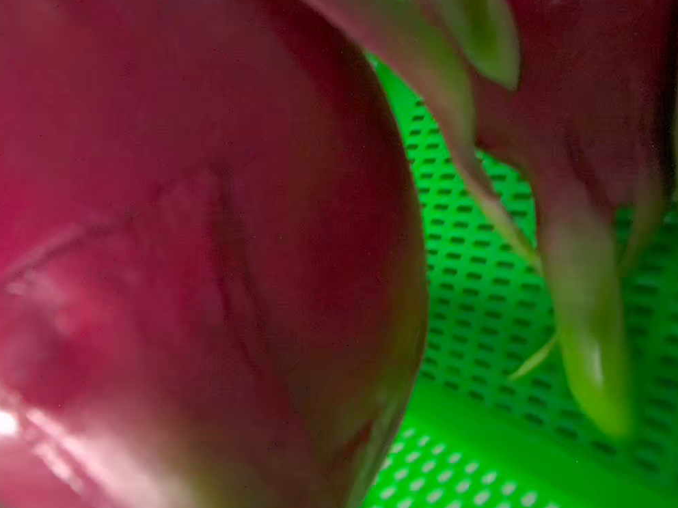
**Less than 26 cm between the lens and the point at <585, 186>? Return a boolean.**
True

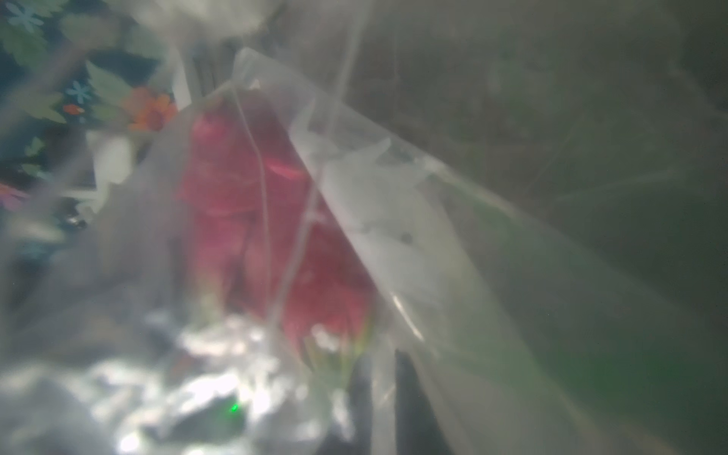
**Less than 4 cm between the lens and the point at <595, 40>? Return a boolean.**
False

